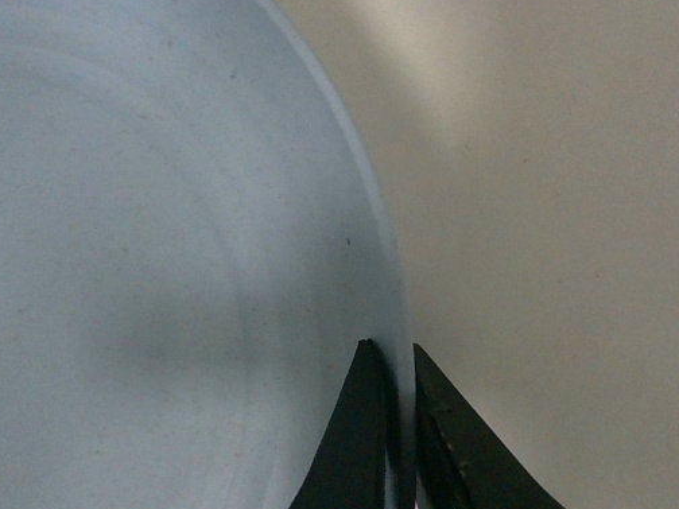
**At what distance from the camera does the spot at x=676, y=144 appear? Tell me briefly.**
Depth: 13.3 centimeters.

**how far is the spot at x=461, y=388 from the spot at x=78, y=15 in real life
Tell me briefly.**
I'd say 12.4 centimeters.

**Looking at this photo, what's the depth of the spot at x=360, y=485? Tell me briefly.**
6.7 centimeters from the camera.

